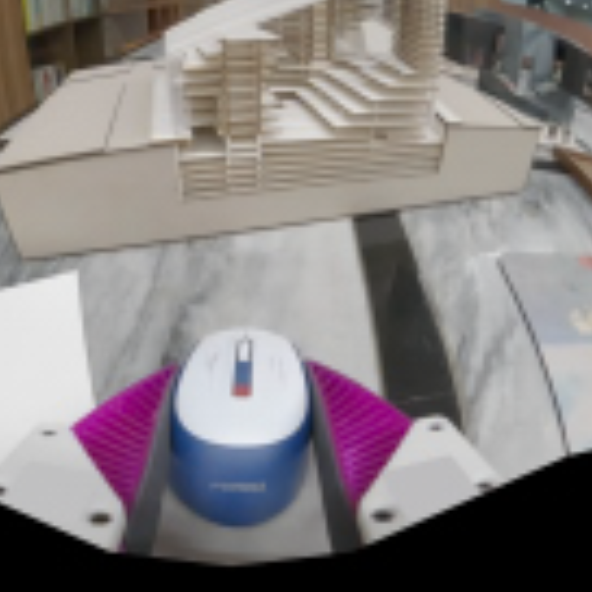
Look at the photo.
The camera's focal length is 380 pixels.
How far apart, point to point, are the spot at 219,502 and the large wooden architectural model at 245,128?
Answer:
Around 9.0 inches.
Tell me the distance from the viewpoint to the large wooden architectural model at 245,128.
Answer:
Around 9.7 inches.
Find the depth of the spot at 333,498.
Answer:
Around 3.6 inches.
